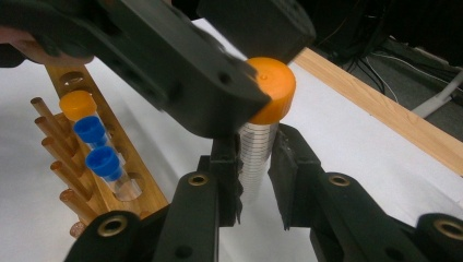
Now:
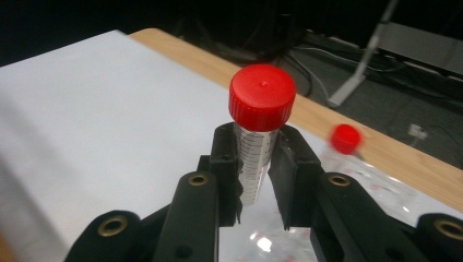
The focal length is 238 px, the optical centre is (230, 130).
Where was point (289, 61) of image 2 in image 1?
[363, 67]
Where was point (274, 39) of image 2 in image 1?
[352, 42]
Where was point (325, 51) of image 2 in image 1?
[406, 63]
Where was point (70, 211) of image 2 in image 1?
hidden
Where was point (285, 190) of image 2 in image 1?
on the gripper
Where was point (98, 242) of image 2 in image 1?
on the gripper
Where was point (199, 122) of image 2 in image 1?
[314, 123]
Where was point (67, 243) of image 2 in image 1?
hidden
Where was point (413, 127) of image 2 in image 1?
out of view
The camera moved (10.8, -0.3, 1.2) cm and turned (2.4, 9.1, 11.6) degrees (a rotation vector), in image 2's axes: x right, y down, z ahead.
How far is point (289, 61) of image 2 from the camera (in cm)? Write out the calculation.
In image 1: (363, 67)
Lens distortion: small
Without the rotation = (363, 67) rotated by (-2.4, -9.1, -11.6) degrees = (303, 62)
Parallax in x = 303 - 289 = 14 px
Pixels from centre = 303 - 230 = 73 px
Depth = (focal length × move right - pixels from centre × move ahead) / parallax = (238 × 10.8 - 73 × 1.2) / 14 = (2570.4 - 87.6) / 14 = 2482.8 / 14 = 177.3 cm
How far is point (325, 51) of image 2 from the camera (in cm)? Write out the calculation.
In image 1: (406, 63)
Lens distortion: small
Without the rotation = (406, 63) rotated by (-2.4, -9.1, -11.6) degrees = (338, 52)
Parallax in x = 338 - 325 = 13 px
Pixels from centre = 338 - 230 = 108 px
Depth = (focal length × move right - pixels from centre × move ahead) / parallax = (238 × 10.8 - 108 × 1.2) / 13 = (2570.4 - 129.6) / 13 = 2440.8 / 13 = 187.8 cm
